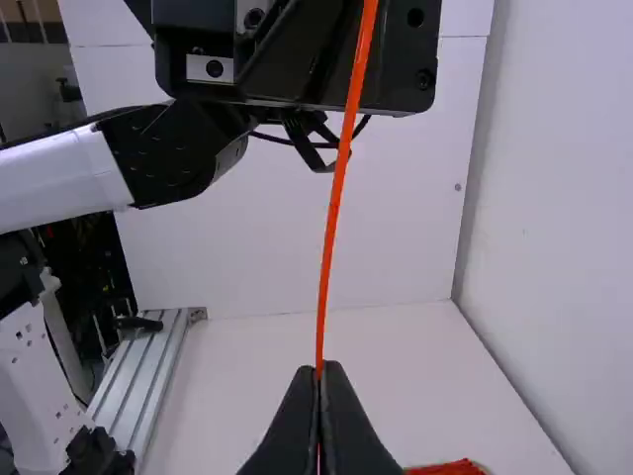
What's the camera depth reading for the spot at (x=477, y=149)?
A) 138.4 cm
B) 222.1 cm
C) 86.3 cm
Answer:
C) 86.3 cm
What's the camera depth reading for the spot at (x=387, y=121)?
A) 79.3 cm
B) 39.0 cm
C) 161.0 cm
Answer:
A) 79.3 cm
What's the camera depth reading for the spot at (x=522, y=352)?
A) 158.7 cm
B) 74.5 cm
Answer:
B) 74.5 cm
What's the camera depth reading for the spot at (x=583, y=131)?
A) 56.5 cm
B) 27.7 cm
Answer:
A) 56.5 cm
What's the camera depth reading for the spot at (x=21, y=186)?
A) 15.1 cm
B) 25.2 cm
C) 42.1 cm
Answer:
B) 25.2 cm
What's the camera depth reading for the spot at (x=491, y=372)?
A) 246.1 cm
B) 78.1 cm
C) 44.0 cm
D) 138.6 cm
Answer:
B) 78.1 cm
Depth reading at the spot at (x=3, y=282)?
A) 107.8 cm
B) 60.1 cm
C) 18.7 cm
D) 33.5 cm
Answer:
D) 33.5 cm
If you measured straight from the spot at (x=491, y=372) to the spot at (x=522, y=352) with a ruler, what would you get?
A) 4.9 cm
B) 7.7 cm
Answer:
B) 7.7 cm
